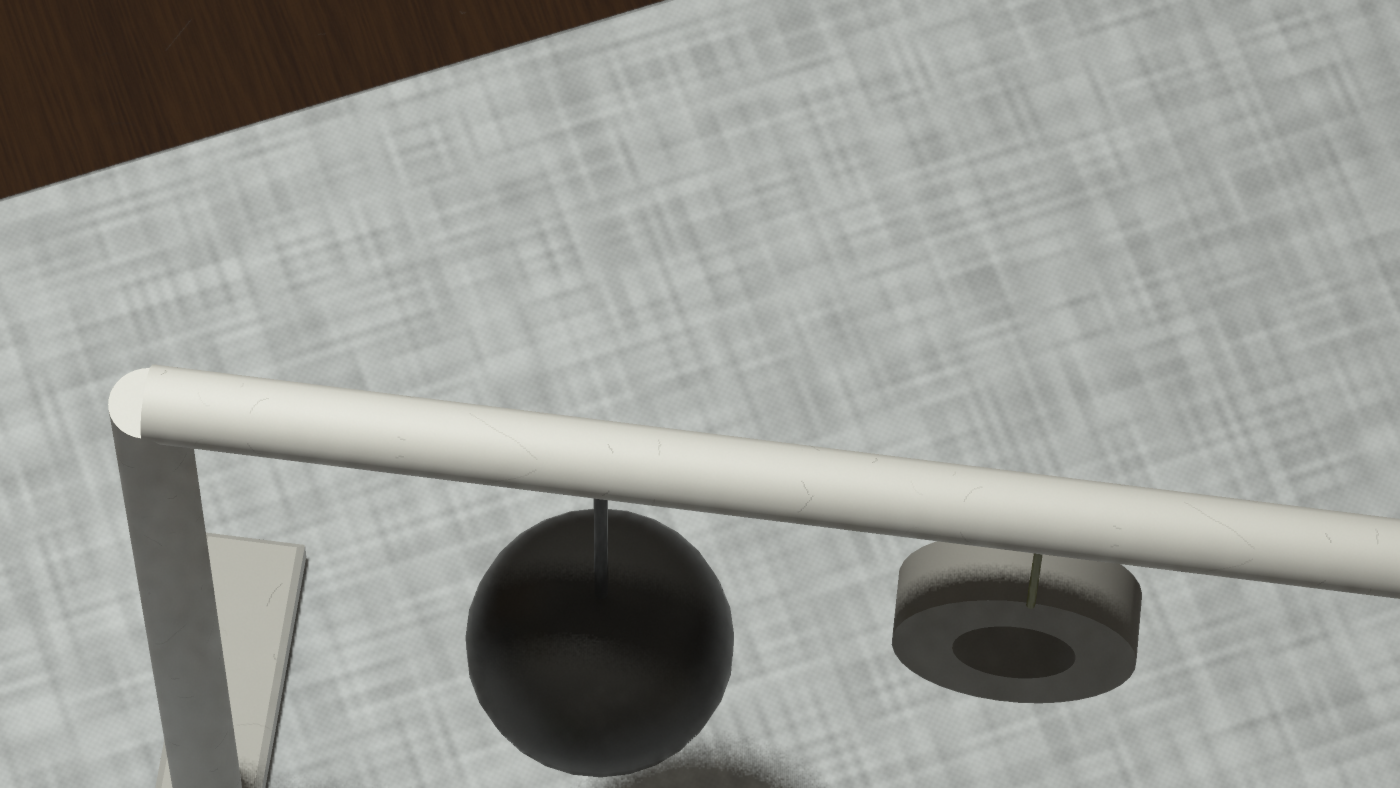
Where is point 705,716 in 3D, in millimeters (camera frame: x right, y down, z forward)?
(1, 84, 1595)

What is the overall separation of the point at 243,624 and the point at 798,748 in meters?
0.163

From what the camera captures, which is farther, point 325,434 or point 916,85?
point 916,85

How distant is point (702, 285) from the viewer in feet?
5.959

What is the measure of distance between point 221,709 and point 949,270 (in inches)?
11.20

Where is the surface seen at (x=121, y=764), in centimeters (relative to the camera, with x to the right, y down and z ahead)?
(-16.6, 10.6, 174.5)

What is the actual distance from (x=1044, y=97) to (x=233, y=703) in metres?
0.315

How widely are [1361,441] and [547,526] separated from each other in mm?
309

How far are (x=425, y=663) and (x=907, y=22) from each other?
0.257m

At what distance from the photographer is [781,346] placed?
180.7 centimetres

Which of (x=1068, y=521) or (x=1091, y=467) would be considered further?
(x=1091, y=467)

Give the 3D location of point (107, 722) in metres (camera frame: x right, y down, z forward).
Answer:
(-0.170, 0.094, 1.751)

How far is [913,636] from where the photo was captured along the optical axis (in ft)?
5.154

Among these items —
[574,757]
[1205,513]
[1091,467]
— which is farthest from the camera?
[1091,467]

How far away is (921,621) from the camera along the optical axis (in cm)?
156.2

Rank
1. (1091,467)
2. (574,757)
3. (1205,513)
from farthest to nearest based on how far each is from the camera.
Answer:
(1091,467) > (574,757) > (1205,513)

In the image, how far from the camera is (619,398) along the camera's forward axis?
5.903ft

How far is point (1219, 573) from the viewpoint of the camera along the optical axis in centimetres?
149.2

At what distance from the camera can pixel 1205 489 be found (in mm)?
1788

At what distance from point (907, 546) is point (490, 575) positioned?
0.216m

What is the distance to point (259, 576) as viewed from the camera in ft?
5.770

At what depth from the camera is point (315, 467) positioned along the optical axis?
1788 millimetres

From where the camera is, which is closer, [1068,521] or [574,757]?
[1068,521]
